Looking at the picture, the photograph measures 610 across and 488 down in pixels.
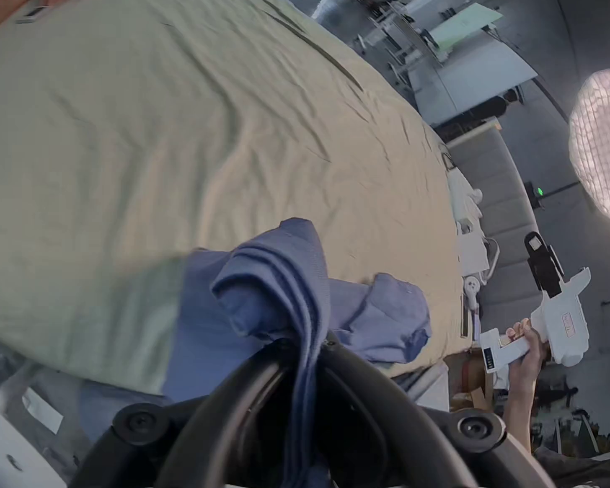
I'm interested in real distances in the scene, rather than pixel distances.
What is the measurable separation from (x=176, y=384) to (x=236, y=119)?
36.7 cm

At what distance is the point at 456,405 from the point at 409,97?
12.786 ft

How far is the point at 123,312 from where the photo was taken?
0.19 meters

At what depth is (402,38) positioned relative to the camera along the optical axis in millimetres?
3726

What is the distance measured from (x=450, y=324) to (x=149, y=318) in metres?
0.77

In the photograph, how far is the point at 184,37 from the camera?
0.29 metres

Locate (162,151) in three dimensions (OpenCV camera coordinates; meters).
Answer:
(-0.181, -0.112, 0.250)

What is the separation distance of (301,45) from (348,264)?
62.2 cm

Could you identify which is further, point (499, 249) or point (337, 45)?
point (499, 249)

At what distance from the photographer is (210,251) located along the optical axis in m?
0.27

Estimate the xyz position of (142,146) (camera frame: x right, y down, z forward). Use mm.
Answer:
(-203, -115, 233)

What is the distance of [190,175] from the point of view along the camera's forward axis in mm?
269

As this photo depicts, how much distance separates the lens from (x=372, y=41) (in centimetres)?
263.7

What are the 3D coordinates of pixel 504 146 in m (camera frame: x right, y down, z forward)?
(1.085, -0.511, 0.913)

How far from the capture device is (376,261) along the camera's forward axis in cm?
45.8

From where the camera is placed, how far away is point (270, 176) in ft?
1.14

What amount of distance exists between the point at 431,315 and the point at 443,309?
9.0 centimetres

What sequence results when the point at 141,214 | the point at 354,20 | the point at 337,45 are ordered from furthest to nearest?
the point at 354,20 > the point at 337,45 > the point at 141,214

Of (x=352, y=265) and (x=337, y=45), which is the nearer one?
(x=352, y=265)

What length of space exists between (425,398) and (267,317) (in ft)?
1.96

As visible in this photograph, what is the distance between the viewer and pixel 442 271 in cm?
67.2

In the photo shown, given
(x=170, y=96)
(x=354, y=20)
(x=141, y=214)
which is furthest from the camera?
(x=354, y=20)
